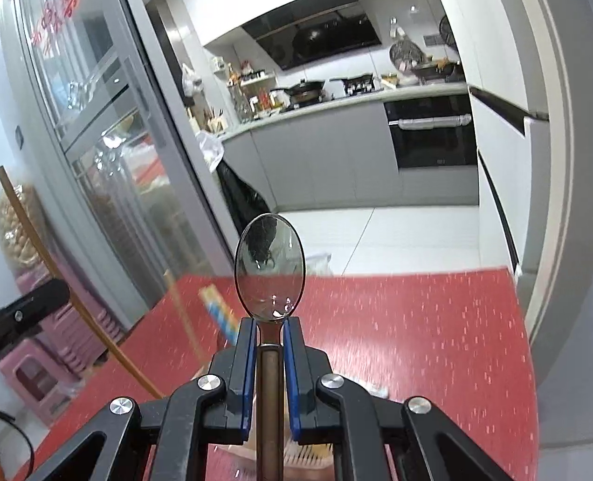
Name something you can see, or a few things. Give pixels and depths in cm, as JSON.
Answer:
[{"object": "spoon", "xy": [269, 272], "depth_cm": 12.8}, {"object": "red counter", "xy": [438, 332], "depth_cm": 35.8}]

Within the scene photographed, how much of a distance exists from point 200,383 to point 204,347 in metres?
0.44

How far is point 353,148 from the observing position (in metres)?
1.82

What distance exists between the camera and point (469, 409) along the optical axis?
0.24 m

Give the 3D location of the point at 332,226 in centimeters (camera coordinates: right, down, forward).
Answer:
(24.9, -10.0, 196.7)

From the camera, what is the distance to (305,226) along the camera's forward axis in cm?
207.9

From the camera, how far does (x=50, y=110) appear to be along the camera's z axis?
0.69 metres

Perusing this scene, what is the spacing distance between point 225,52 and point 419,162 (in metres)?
1.87

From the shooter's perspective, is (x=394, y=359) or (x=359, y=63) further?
(x=359, y=63)

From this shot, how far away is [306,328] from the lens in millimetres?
448

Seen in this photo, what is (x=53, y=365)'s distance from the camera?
999 millimetres

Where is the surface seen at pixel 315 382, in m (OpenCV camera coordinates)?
(0.007, 0.042, 0.079)

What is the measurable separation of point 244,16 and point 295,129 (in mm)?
996

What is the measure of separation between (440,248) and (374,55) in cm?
149.7

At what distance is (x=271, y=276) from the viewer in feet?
0.42

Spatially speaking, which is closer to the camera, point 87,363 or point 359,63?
point 87,363

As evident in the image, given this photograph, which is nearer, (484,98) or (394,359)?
(394,359)

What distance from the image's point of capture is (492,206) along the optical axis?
2.503ft
